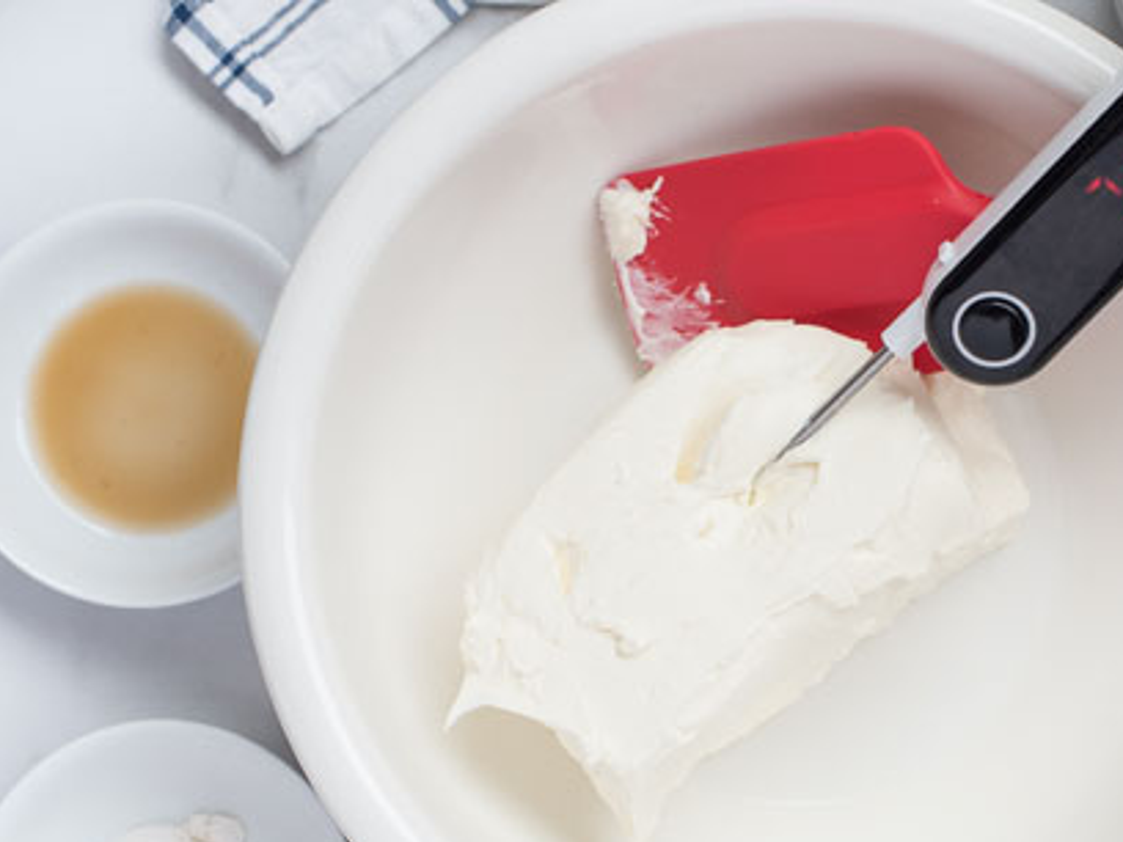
So how far away from us is the block of cream cheese at (x=725, y=554) in this picture? Use millimetres.
=> about 506 mm
So how far away from us is the spatula head at (x=785, y=235) in this picture? Use millimetres.
=> about 520 mm
So how far away from us is the small white bowl at (x=9, y=375) in this picture? Use millimetres.
=> about 568 mm
So how far away from us is the amber liquid at (x=144, y=405) in this picture? Use millimetres.
=> about 574 mm
So how far away from us is pixel (x=656, y=116) in this picture? Use millimetres.
=> about 519 mm
So how far away from us is pixel (x=394, y=50) in this picture? Use millimetres.
=> about 558 mm
I need the actual distance from the spatula head at (x=785, y=235) to the small white bowl at (x=9, y=375), not the on-screen one. Use millimetres.
=> about 186 mm
Work out how far pixel (x=381, y=499) is from the camera's viewpoint. Use millimetres.
=> about 523 mm
